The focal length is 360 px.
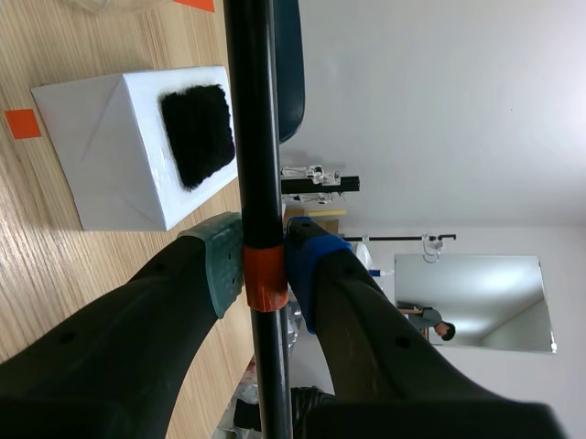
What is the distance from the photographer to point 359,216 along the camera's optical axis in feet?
8.17

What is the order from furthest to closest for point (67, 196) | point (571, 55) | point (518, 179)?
point (518, 179)
point (571, 55)
point (67, 196)

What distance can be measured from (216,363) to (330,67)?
126.8 centimetres

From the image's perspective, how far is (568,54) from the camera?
1.28m

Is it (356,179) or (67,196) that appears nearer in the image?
(67,196)

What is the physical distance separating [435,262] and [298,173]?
119.6cm

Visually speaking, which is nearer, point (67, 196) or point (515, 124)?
point (67, 196)

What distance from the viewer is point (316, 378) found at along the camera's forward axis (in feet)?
7.60

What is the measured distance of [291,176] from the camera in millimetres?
1974

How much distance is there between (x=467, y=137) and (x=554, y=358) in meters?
1.40

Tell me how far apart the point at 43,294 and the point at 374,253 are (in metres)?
2.42

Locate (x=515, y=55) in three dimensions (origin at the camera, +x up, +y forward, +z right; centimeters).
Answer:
(60.0, 130.5, 80.1)

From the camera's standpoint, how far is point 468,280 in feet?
7.70

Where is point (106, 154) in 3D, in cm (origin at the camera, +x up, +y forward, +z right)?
(4.4, 24.8, -13.4)

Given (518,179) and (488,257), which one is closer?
(518,179)

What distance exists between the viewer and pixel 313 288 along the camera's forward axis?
0.311 feet

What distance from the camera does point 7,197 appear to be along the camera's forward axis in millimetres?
230

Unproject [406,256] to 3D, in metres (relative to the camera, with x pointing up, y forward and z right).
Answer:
(-0.273, 2.502, 0.749)

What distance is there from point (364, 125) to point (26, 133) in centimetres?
159.3

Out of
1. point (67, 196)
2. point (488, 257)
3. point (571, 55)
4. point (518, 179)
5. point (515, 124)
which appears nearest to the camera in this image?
point (67, 196)

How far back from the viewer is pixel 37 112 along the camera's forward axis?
0.25 metres

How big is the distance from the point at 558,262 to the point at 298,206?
1693mm

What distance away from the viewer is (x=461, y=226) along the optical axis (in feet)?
8.11
